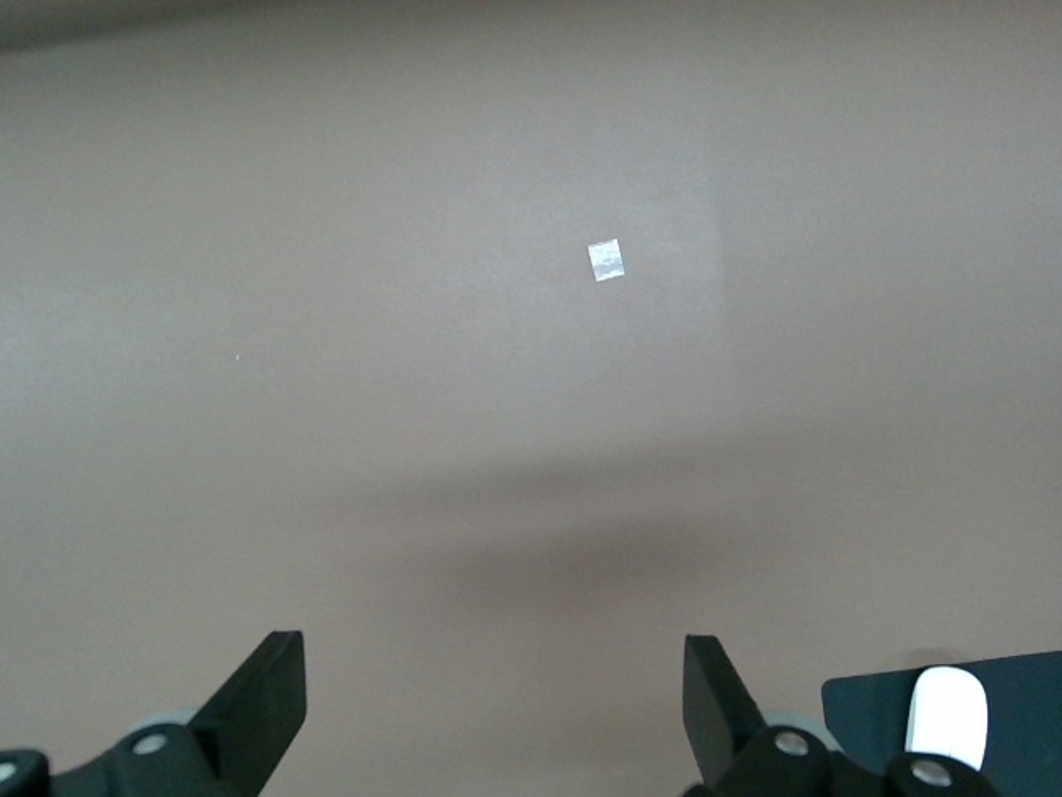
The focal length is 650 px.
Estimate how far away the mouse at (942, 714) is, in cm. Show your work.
Actual size ≈ 6.2 cm
Endpoints: (909, 709), (988, 722)
Apparent size = √((988 - 909)² + (722 - 709)²) = 80 px
Depth = focal length × actual size / apparent size = 650 × 6.2 / 80 = 50.4 cm
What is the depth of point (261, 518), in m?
0.564
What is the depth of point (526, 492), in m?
0.547
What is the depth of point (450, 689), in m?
0.568
